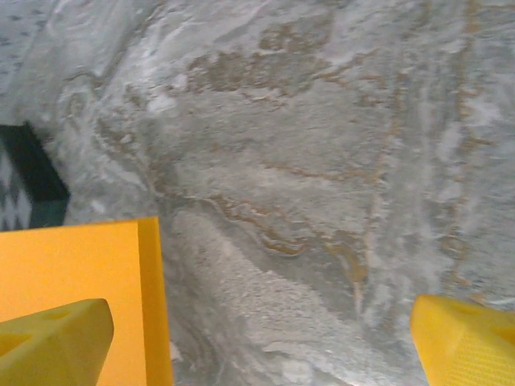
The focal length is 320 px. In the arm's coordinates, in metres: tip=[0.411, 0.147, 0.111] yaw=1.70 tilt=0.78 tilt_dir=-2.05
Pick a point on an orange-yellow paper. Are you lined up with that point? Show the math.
Orange-yellow paper: pixel (52, 267)
Going straight down, the gripper lands at: (372, 255)
Gap right in the picture ≈ -0.148 m
Gap up in the picture ≈ -0.007 m
Picture right, in the arm's axes = (cos(yaw), sin(yaw)) = (cos(1.70), sin(1.70)) = (-0.129, 0.992)
Picture up, in the arm's axes = (-sin(yaw), cos(yaw)) = (-0.992, -0.129)
Move = gap right · picture right + gap up · picture up = -0.148 · (-0.129, 0.992) + (-0.007) · (-0.992, -0.129) = (0.026, -0.146) m
Target = tip + move = (0.411, 0.147) + (0.026, -0.146) = (0.437, 0.001) m
Distance to move = √(0.026² + (-0.146)²) = 0.148 m
Lined up (within 0.02 m)? 0.148 ≥ 0.02, so no
